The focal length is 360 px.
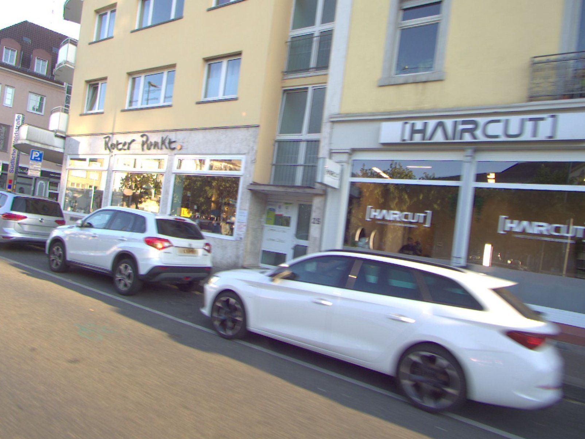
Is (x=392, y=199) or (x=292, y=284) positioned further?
(x=392, y=199)

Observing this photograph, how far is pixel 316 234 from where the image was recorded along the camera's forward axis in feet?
31.8

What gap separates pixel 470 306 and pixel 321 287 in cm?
160

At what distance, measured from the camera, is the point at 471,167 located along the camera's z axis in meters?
7.94

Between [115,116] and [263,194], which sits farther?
[115,116]

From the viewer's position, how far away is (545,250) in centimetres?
1136

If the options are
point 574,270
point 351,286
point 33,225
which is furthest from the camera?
point 574,270

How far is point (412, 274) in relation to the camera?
3.95 metres

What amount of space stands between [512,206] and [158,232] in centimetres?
1106

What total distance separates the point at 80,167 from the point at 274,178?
992cm

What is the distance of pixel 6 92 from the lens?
29.1 m

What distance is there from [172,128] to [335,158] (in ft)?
21.8

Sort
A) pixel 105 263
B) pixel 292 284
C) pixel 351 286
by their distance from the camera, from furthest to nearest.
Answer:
pixel 105 263, pixel 292 284, pixel 351 286

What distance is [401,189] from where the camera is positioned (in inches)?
546

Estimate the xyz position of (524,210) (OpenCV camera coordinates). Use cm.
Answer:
(748, -28, 1175)

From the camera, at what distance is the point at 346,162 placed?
372 inches

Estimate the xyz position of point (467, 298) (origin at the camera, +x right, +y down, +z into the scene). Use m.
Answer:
(1.79, 0.78, 3.69)

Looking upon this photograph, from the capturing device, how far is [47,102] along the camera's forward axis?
30.7 meters

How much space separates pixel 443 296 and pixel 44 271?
8.08 m

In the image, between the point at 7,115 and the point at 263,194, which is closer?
the point at 263,194

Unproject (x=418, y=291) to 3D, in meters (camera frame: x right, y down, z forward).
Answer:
(1.33, 0.73, 3.81)

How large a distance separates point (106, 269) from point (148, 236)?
121cm

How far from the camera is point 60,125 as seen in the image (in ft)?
54.8
